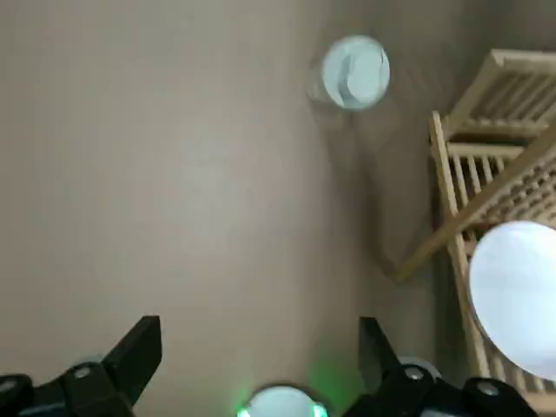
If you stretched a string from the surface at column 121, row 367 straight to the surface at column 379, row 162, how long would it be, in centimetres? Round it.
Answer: 51 centimetres
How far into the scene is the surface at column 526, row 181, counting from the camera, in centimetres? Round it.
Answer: 37 centimetres
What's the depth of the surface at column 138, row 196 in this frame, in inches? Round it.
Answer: 22 inches
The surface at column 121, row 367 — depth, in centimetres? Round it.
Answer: 11 centimetres
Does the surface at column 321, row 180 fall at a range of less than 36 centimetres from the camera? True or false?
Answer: false
